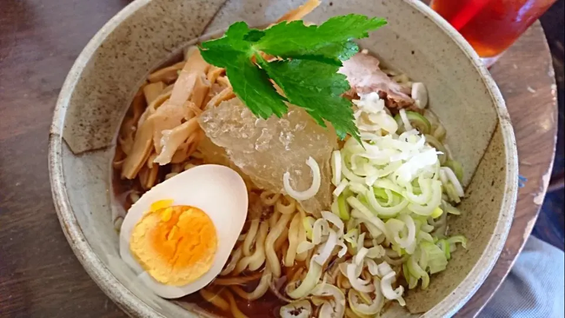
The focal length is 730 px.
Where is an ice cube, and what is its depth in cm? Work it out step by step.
Pixel: (273, 148)
Endpoints: (203, 112), (330, 176)
Apparent size = sqrt((330 - 203)**2 + (176 - 112)**2) = 142 px
True size ~ 5.3 cm
Distance = focal length * true size / apparent size = 730 * 5.3 / 142 = 27.2 cm
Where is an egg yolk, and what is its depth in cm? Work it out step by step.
Pixel: (174, 242)
Endpoints: (133, 229), (214, 254)
Apparent size = sqrt((214 - 133)**2 + (254 - 229)**2) = 85 px
True size ~ 3.1 cm
Distance = focal length * true size / apparent size = 730 * 3.1 / 85 = 26.6 cm
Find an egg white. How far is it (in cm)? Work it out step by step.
Pixel: (204, 197)
Endpoints: (138, 276), (236, 172)
Apparent size = sqrt((236 - 138)**2 + (276 - 172)**2) = 143 px
True size ~ 5.4 cm
Distance = focal length * true size / apparent size = 730 * 5.4 / 143 = 27.6 cm
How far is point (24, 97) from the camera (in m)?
0.297
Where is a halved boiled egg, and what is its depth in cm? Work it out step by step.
Pixel: (184, 229)
Endpoints: (140, 278), (236, 172)
Apparent size = sqrt((236 - 140)**2 + (278 - 172)**2) = 143 px
True size ~ 5.3 cm
Distance = focal length * true size / apparent size = 730 * 5.3 / 143 = 27.1 cm
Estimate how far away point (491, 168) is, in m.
0.274
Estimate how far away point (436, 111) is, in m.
0.304
